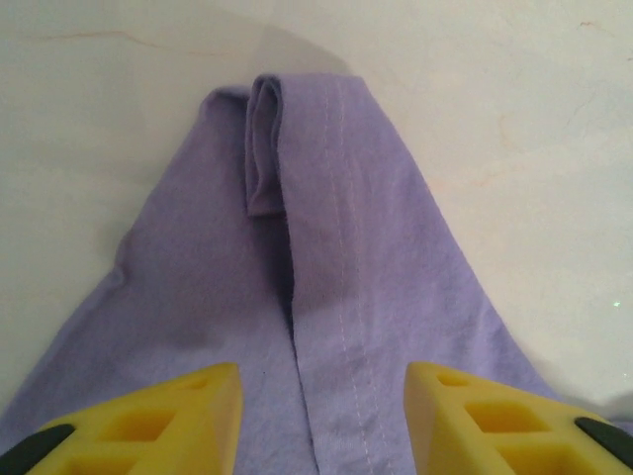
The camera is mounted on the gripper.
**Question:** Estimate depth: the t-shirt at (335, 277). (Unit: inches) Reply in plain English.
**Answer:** It's roughly 4.8in from the lens.

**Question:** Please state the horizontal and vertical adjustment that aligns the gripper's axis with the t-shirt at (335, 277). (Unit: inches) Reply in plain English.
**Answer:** The move is 0.2in right and 0.3in up.

